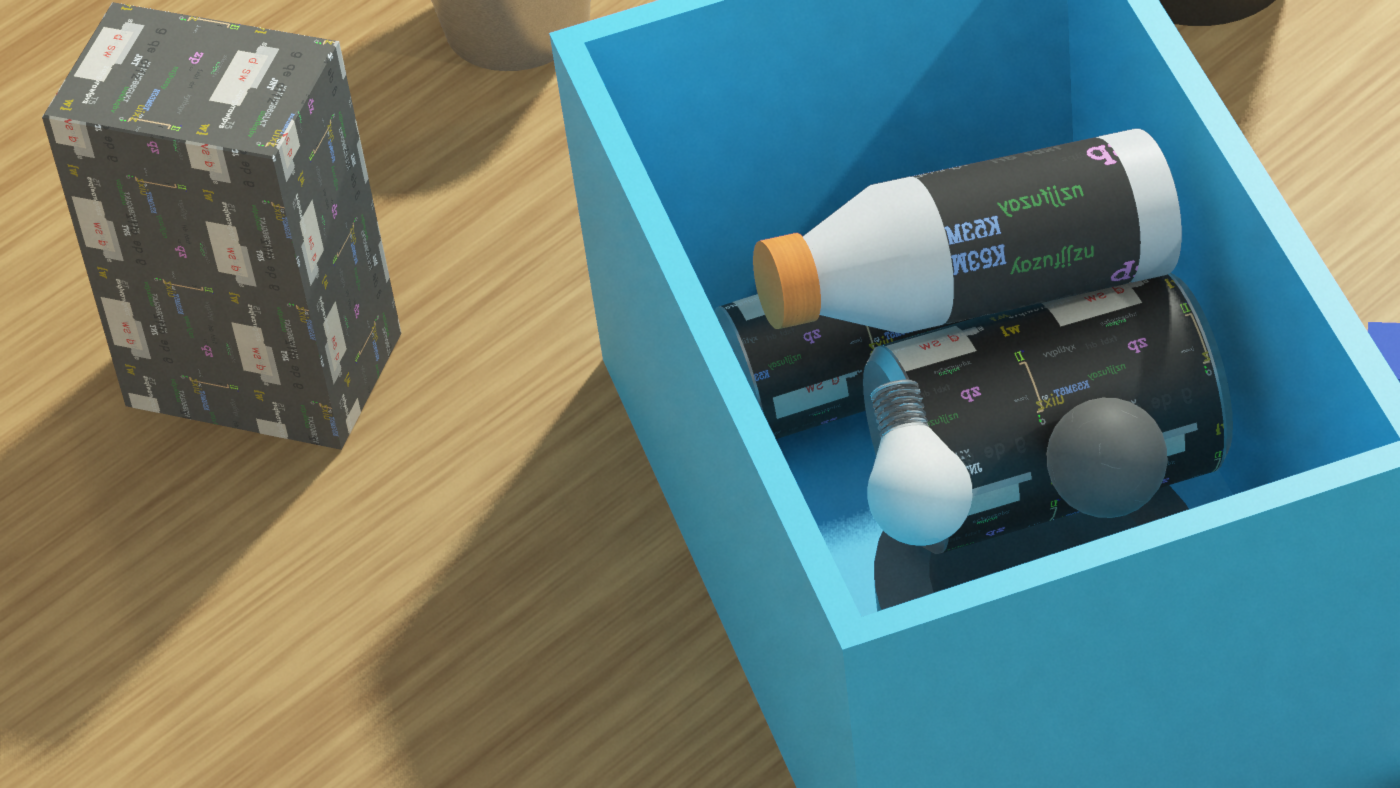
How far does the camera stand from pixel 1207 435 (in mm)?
1443

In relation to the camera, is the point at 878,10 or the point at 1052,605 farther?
the point at 878,10

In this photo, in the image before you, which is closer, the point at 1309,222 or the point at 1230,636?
the point at 1230,636

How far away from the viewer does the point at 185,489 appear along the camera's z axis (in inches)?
62.85

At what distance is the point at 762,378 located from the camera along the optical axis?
1.54 metres

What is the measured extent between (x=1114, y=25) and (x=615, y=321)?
0.21 meters

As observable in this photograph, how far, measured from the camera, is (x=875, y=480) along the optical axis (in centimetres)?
139.7

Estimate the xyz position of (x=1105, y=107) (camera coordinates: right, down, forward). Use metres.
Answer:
(0.148, -0.104, 1.549)

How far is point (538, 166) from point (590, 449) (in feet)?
0.50

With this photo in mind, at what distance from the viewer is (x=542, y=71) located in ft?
5.68

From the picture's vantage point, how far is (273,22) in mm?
1766

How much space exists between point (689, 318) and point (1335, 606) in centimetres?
22.9

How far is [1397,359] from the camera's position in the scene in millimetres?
1546

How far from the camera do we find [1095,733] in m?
1.37

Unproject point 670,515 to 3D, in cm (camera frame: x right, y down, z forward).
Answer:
(-1.1, 4.5, 156.5)

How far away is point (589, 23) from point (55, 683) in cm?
30.8

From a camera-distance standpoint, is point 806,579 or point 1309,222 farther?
point 1309,222
